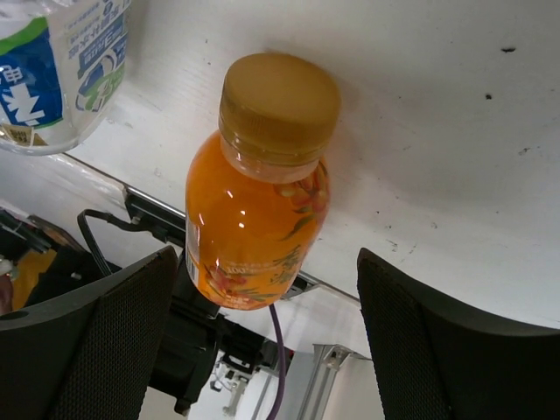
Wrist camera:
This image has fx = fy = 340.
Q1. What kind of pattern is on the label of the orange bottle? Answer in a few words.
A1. Flowers and leaves

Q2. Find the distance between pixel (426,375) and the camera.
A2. 7.6cm

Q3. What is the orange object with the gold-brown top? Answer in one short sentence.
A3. It is a small bottle with a screw cap.

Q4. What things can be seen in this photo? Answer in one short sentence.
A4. There is a capped bottle, a white container with blue and green printing, dark gripper fingers, a white surface and some cables.

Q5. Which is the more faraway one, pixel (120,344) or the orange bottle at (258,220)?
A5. The orange bottle at (258,220)

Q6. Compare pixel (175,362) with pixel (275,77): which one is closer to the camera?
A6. Pixel (275,77)

